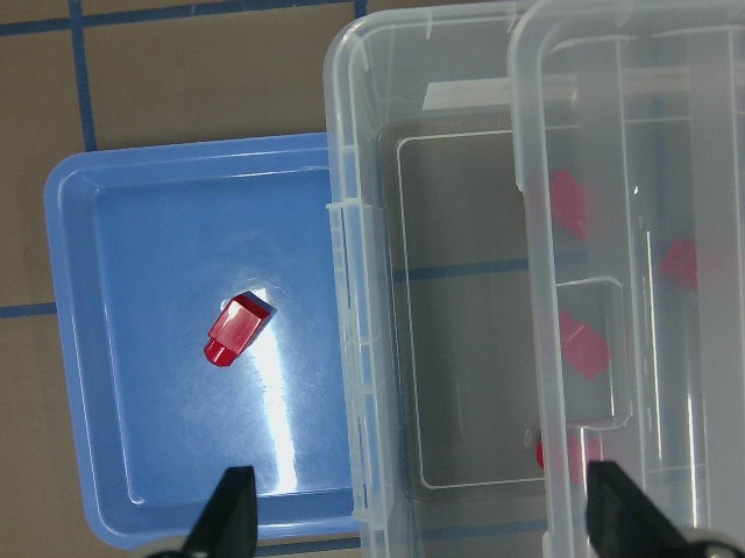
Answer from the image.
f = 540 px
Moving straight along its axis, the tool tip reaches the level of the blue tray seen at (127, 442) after 30.2 cm.
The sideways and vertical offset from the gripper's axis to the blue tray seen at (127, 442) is 23.4 cm to the left and 12.0 cm down.
